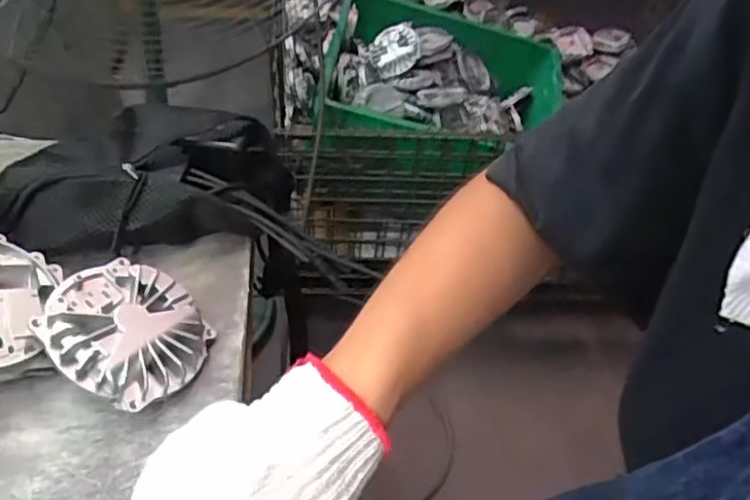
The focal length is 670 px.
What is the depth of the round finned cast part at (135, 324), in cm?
46.4
